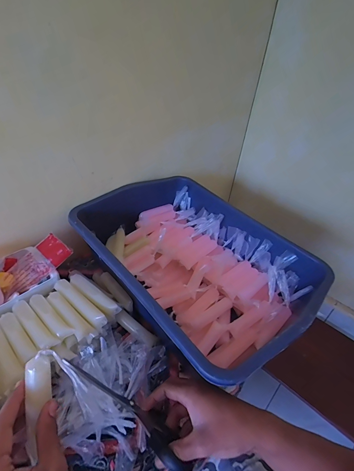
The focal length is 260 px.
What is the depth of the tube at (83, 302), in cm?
48.5
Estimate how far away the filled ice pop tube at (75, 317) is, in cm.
46.9
